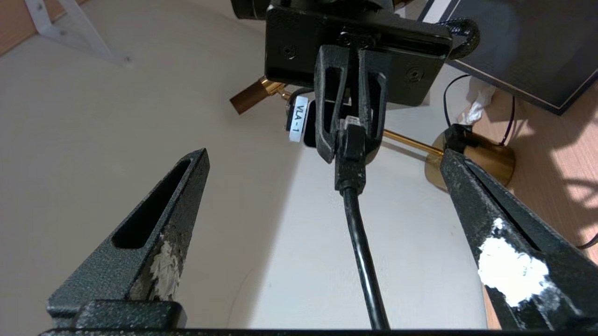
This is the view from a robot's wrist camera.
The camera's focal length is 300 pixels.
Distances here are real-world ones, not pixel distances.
Point (138, 129) and point (171, 41) are 220 millimeters apart.
Point (116, 44) and point (138, 129) differ in depth, and the closer of them is point (138, 129).
Of point (388, 26) and point (41, 155), nearest the camera position is point (388, 26).
Point (251, 98) lies at roughly 521 millimeters from the camera.
